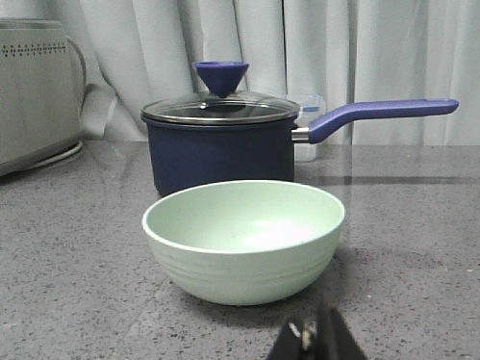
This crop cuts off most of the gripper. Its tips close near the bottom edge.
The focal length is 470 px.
The horizontal offset in the image from the tool tip to the green bowl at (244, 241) is 2.1 in to the left.
The gripper's remaining advance to be level with the green bowl is 9.9 in.
